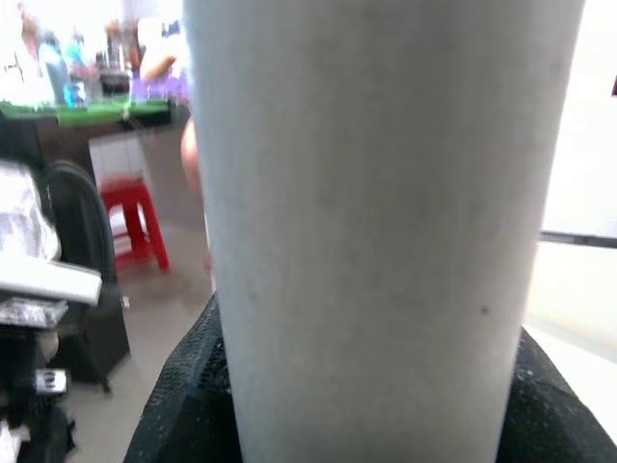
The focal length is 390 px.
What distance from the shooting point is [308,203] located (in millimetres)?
46

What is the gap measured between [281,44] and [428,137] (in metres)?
0.019

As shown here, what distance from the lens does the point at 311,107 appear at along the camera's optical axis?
0.042 m

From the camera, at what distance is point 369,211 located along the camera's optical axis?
0.045m

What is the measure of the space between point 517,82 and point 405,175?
0.016 meters

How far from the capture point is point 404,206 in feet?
0.147

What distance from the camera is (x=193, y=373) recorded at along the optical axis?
0.200ft

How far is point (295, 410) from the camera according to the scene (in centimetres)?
5.3

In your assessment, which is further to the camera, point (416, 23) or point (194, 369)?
point (194, 369)

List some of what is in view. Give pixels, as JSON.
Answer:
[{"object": "red stool", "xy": [134, 226]}]

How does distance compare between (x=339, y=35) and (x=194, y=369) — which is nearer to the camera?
(x=339, y=35)

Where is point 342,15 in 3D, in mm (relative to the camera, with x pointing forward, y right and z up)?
(39, 4, 21)

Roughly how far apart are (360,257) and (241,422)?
3.2cm

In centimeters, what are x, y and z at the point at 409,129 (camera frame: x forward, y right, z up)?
(4.2, 1.1, 1.0)

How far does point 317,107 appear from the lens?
0.042m

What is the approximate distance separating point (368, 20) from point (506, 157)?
0.022 meters

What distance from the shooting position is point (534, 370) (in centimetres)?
6.3
